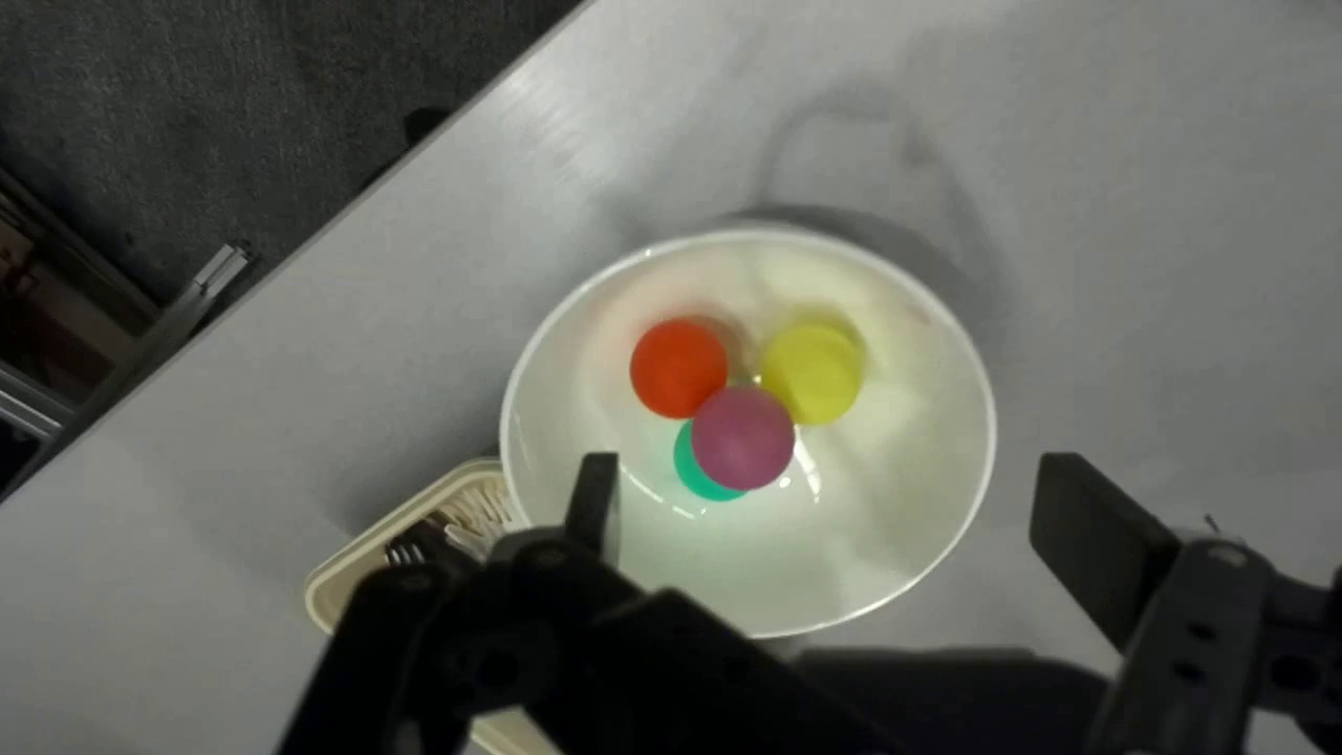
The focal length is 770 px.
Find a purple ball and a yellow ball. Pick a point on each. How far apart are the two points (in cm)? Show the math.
Purple ball: at (742, 423), depth: about 29.4 cm
Yellow ball: at (813, 352), depth: about 30.4 cm
Offset across the image: about 4.0 cm
Depth offset = 30.4 - 29.4 = 1.0 cm
Total distance = sqrt(offset across the image^2 + depth offset^2) = sqrt(4.0^2 + 1.0^2) = 4.1 cm
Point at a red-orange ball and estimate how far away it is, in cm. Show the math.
Position in the image: (677, 365)
Edges: (641, 400), (713, 333)
Span in the image = sqrt((713 - 641)^2 + (400 - 333)^2) = 98 px
Physical span: about 3.9 cm
Distance = focal length * physical span / span in the image = 770 * 3.9 / 98 = 30.6 cm
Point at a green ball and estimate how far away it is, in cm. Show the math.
Position in the image: (706, 489)
Edges: (676, 436), (722, 500)
Span in the image = sqrt((722 - 676)^2 + (500 - 436)^2) = 79 px
Physical span: about 3.4 cm
Distance = focal length * physical span / span in the image = 770 * 3.4 / 79 = 33.1 cm
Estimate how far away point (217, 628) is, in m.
0.46
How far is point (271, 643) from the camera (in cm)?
46.7
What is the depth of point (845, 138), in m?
0.30
